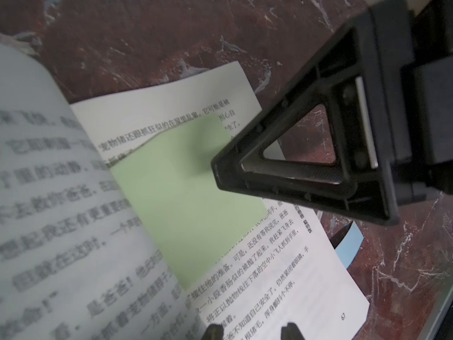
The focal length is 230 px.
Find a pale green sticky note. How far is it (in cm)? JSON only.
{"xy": [197, 218], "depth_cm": 13.6}
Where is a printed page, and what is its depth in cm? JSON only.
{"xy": [58, 317], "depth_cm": 6.7}
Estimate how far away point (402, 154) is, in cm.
7.8
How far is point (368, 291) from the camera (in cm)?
22.2
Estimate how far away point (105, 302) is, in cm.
7.8
